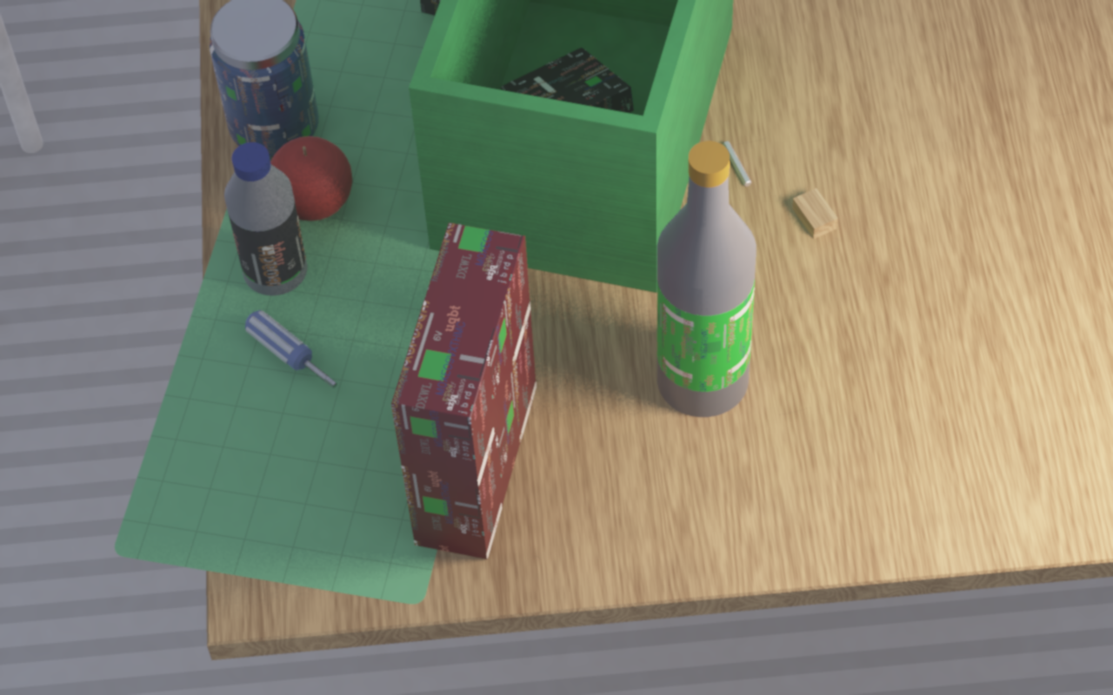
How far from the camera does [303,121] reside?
7.227 feet

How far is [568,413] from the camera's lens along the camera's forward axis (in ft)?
6.801

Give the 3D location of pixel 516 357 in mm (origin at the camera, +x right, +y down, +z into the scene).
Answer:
(-31, 8, 1964)

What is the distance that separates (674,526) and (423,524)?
0.662ft

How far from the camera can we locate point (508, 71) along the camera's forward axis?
226.8 centimetres

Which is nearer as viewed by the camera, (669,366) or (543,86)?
(669,366)

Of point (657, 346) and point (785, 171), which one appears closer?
point (657, 346)

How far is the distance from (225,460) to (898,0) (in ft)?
2.469

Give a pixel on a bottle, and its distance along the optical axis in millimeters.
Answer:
(264, 222), 2059 millimeters

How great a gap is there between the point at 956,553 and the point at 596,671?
34.74 inches

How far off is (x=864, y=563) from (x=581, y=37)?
0.584 meters

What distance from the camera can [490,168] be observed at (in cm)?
204.5

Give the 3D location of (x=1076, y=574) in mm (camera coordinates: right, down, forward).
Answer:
(412, 180, 1997)

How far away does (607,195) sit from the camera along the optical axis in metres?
2.036

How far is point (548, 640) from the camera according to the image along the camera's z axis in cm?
282.9

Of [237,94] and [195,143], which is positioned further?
[195,143]

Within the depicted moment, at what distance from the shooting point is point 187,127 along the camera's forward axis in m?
3.246

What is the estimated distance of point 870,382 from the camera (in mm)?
2079
